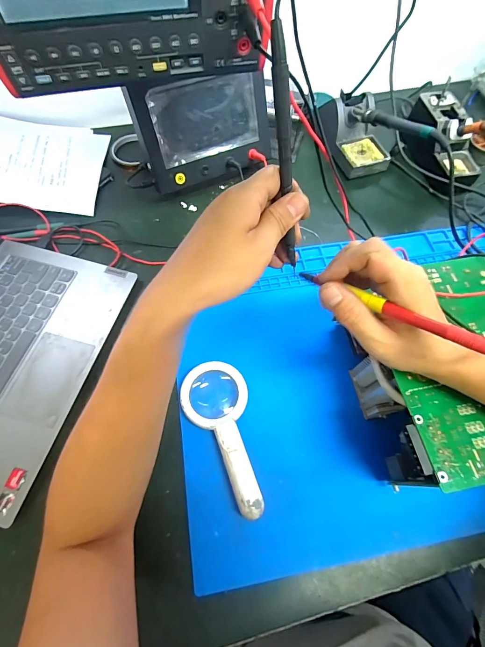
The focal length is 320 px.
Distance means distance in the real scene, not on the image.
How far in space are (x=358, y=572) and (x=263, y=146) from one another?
0.593 metres

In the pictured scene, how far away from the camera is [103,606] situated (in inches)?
8.71

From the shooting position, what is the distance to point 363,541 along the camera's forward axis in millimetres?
330

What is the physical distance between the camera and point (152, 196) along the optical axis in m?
0.551

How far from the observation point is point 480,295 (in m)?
0.324

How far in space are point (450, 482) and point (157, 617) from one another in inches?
11.39

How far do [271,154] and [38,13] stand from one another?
385 mm

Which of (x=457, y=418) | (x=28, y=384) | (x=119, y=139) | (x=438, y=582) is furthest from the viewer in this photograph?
(x=119, y=139)

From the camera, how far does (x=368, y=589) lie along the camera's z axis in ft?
1.041

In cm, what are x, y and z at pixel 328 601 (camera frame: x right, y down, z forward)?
(8.4, 26.9, 30.7)

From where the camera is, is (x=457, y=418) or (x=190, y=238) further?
(x=457, y=418)

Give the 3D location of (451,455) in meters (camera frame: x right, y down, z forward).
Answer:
(0.174, 0.110, 0.263)

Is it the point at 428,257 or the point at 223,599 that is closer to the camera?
the point at 223,599

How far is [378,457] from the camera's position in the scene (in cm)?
36.3

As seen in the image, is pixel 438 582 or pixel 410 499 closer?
pixel 410 499

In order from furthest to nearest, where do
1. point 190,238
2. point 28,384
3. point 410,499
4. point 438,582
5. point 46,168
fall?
point 46,168 → point 438,582 → point 28,384 → point 410,499 → point 190,238

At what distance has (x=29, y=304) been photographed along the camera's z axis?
0.433 meters

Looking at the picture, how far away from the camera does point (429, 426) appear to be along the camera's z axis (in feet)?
0.897

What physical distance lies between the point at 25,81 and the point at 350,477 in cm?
47.7

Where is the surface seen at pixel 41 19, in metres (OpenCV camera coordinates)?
(-0.139, -0.209, 0.218)

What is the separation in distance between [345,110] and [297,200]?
0.449 m

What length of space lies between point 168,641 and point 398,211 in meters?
0.723

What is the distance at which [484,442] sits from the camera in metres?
0.267
